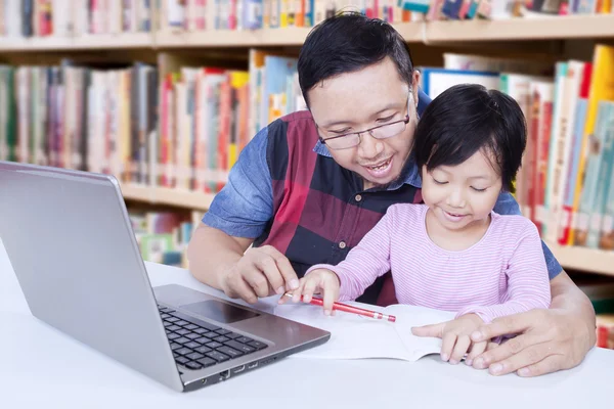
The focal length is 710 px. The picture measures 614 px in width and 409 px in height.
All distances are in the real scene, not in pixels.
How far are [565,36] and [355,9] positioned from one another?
0.49 metres

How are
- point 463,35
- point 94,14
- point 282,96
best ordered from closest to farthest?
point 463,35, point 282,96, point 94,14

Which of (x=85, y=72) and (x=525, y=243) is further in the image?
(x=85, y=72)

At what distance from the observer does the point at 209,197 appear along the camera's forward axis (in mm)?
1999

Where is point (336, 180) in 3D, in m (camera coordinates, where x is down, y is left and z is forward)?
(-0.04, -0.05, 1.21)

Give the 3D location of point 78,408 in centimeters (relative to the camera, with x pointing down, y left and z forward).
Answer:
(18, 20, 62)

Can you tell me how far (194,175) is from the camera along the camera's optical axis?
209 centimetres

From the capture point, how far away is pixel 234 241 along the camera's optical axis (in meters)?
1.27

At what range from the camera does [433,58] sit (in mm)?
1997

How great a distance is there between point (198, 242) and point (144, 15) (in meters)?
1.16

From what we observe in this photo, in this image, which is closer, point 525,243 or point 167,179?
point 525,243

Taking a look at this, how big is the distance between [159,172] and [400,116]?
4.27 ft

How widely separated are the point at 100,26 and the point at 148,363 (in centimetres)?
187

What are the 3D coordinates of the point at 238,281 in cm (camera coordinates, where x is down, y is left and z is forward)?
(10, 9, 94)

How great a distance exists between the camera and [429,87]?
1492 mm

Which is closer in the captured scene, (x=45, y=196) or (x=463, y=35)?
(x=45, y=196)

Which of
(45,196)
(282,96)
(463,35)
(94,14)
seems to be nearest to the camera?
(45,196)

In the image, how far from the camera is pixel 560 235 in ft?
4.69

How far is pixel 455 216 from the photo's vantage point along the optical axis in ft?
3.22

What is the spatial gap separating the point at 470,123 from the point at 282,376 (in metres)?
0.45

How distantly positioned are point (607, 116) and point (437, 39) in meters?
0.39

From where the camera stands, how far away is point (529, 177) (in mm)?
1470

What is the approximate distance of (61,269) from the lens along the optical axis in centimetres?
72
